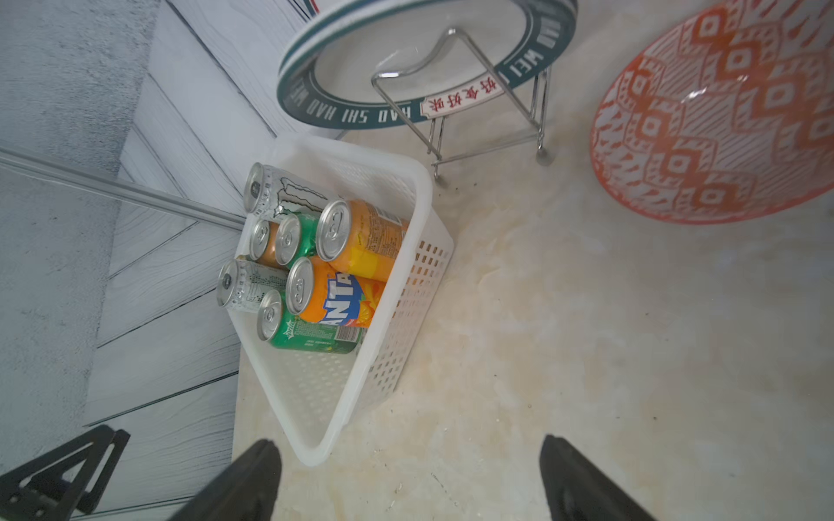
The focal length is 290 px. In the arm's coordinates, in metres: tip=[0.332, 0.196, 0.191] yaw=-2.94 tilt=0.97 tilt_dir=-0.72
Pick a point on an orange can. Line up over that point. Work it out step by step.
Orange can: pixel (360, 234)
Spot straight below the gripper: (566, 392)
Gap right in the image ≈ -0.134 m
Gap up in the image ≈ 0.124 m
Image right, in the arm's axes = (cos(yaw), sin(yaw)) = (cos(-2.94), sin(-2.94)) = (-0.980, -0.200)
Image up, in the arm's axes = (-sin(yaw), cos(yaw)) = (0.200, -0.980)
Move = gap right × image right + gap up × image up = -0.134 × (-0.980, -0.200) + 0.124 × (0.200, -0.980) = (0.156, -0.095) m
Goal = tip + move = (0.332, 0.196) + (0.156, -0.095) = (0.488, 0.101) m
Distance to move = √(0.156² + (-0.095)²) = 0.183 m
Already lined up (within 0.02 m)? 0.183 ≥ 0.02, so no
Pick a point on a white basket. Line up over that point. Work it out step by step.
White basket: pixel (319, 387)
Spot straight below the gripper: (566, 392)
Gap right in the image ≈ -0.261 m
Gap up in the image ≈ -0.012 m
Image right, in the arm's axes = (cos(yaw), sin(yaw)) = (cos(-2.94), sin(-2.94)) = (-0.980, -0.200)
Image up, in the arm's axes = (-sin(yaw), cos(yaw)) = (0.200, -0.980)
Move = gap right × image right + gap up × image up = -0.261 × (-0.980, -0.200) + (-0.012) × (0.200, -0.980) = (0.253, 0.064) m
Goal = tip + move = (0.332, 0.196) + (0.253, 0.064) = (0.585, 0.260) m
Distance to move = √(0.253² + 0.064²) = 0.261 m
Already lined up (within 0.02 m)? 0.261 ≥ 0.02, so no
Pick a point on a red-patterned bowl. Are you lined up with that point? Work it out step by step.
Red-patterned bowl: pixel (713, 133)
Spot straight below the gripper: (566, 392)
Gap right in the image ≈ 0.106 m
Gap up in the image ≈ 0.154 m
Image right, in the arm's axes = (cos(yaw), sin(yaw)) = (cos(-2.94), sin(-2.94)) = (-0.980, -0.200)
Image up, in the arm's axes = (-sin(yaw), cos(yaw)) = (0.200, -0.980)
Move = gap right × image right + gap up × image up = 0.106 × (-0.980, -0.200) + 0.154 × (0.200, -0.980) = (-0.073, -0.172) m
Goal = tip + move = (0.332, 0.196) + (-0.073, -0.172) = (0.259, 0.024) m
Distance to move = √((-0.073)² + (-0.172)²) = 0.187 m
Lined up (within 0.02 m)? 0.187 ≥ 0.02, so no
